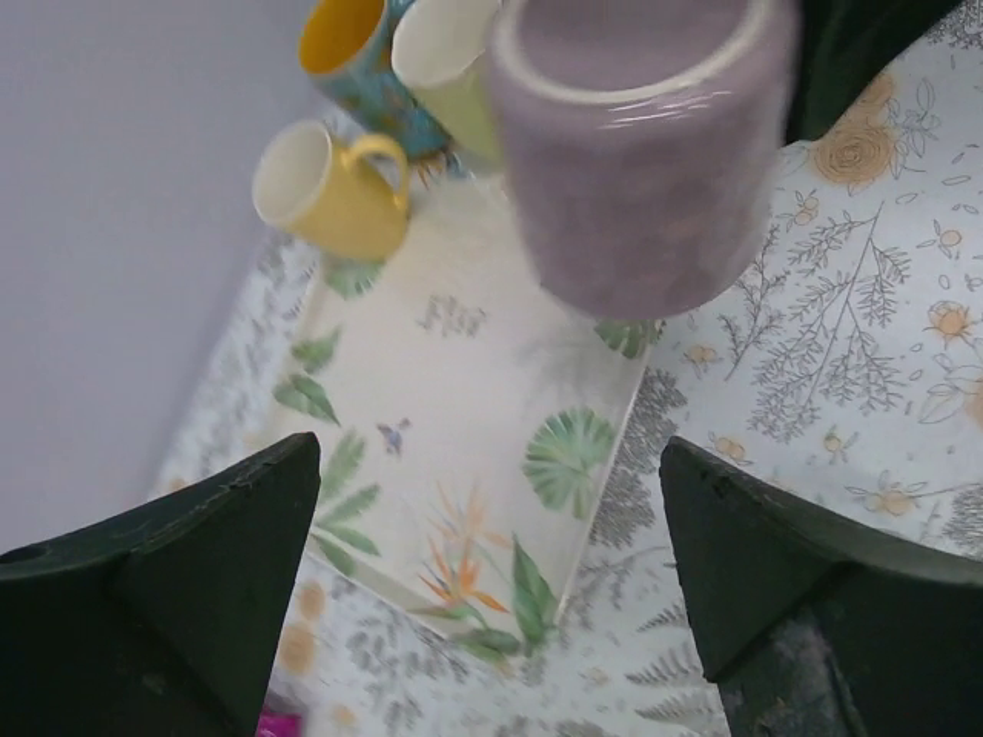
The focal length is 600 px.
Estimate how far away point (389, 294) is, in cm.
50.0
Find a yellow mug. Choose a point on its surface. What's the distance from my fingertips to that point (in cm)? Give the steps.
Where the fingertips would meet: at (485, 452), depth ≈ 14.9 cm
Yellow mug: at (346, 192), depth ≈ 43.1 cm
Ahead = object depth − fingertip depth = 43.1 − 14.9 = 28.2 cm
Right of the fingertips ≈ -10.4 cm
Down from the fingertips ≈ -15.0 cm
Distance = √(ahead² + right² + down²) = √(28.2² + (-10.4)² + (-15.0)²) = 33.6 cm
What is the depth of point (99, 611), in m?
0.067
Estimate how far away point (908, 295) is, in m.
0.336
